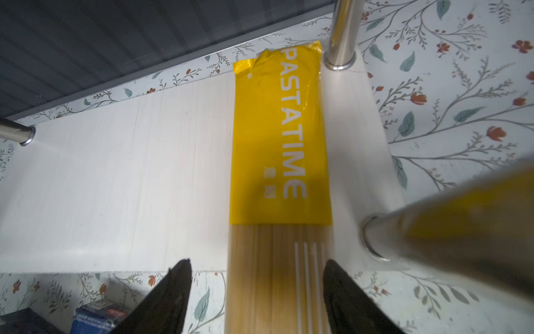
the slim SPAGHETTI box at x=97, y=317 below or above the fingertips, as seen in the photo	below
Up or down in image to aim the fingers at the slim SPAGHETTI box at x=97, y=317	down
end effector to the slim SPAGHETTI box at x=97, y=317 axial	5.3 cm
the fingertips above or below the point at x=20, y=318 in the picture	above
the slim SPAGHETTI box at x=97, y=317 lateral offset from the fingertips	left 17.5 cm
